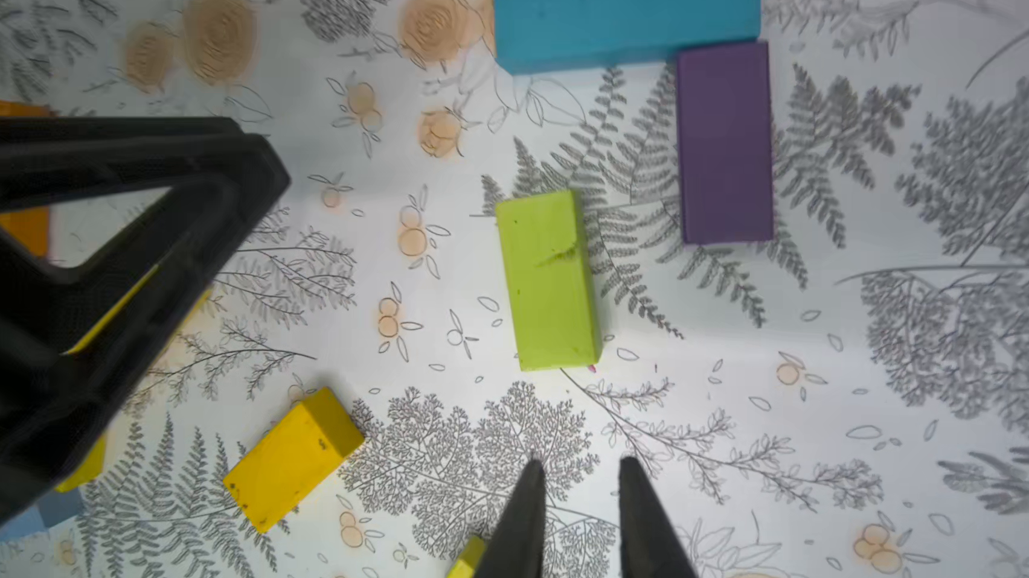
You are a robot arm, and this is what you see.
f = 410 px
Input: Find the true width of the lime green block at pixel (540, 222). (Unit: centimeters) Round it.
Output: Around 3 cm across.
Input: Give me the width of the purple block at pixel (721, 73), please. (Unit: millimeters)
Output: Roughly 30 mm.
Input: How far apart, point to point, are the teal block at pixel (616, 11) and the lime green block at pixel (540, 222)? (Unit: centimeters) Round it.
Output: They're about 7 cm apart.
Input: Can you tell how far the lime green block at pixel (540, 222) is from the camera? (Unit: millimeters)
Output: Approximately 150 mm.
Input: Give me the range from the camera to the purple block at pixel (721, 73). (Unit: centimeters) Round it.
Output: 14 cm from the camera.
